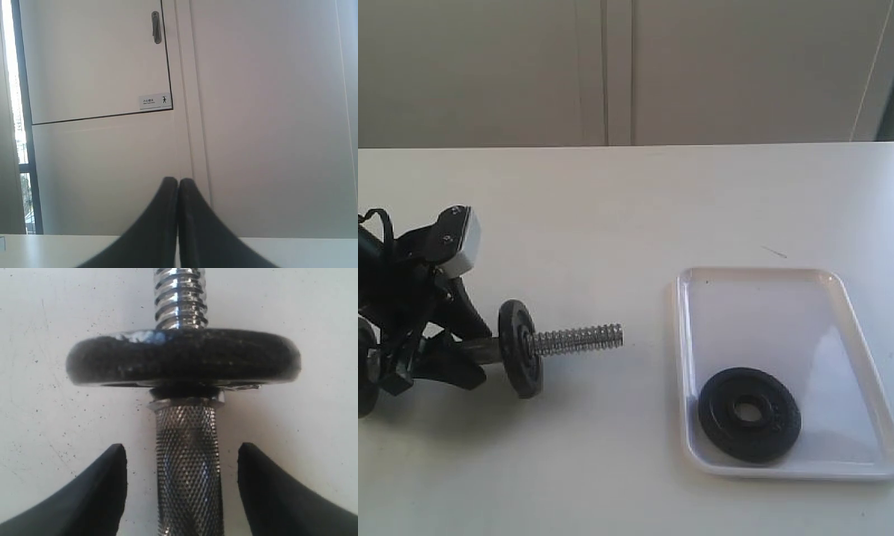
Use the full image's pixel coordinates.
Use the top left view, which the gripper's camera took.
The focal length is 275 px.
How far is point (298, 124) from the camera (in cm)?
95.1
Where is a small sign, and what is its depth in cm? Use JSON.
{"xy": [155, 100], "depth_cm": 113.1}
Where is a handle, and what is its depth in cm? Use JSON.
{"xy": [155, 27], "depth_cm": 109.2}
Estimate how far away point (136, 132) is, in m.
1.16
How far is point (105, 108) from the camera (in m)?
1.20
